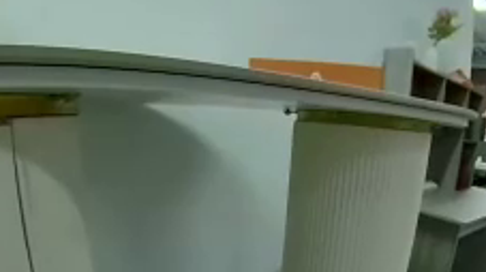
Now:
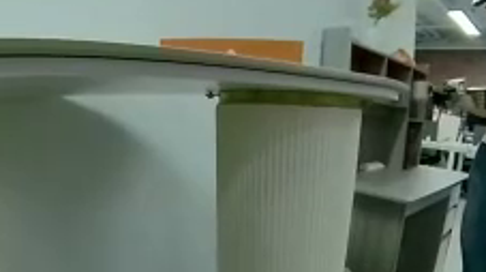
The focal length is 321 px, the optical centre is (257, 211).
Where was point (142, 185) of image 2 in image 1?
[211, 192]
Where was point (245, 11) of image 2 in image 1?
[313, 31]
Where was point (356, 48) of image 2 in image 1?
[417, 68]
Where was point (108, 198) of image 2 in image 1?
[179, 202]
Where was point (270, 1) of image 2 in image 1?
[337, 21]
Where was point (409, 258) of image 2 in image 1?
out of view
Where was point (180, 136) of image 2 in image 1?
[253, 148]
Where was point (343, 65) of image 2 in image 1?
[406, 86]
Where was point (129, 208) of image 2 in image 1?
[198, 213]
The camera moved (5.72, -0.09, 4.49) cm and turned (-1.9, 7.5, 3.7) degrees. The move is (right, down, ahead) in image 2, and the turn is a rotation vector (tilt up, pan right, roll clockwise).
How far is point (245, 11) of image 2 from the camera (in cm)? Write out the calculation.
Match in image 1: (313, 31)
Lens distortion: too large to triangulate
Estimated depth ≈ 92.6 cm
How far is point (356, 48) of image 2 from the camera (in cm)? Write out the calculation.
Match in image 1: (417, 68)
Lens distortion: too large to triangulate
Estimated depth ≈ 116.6 cm
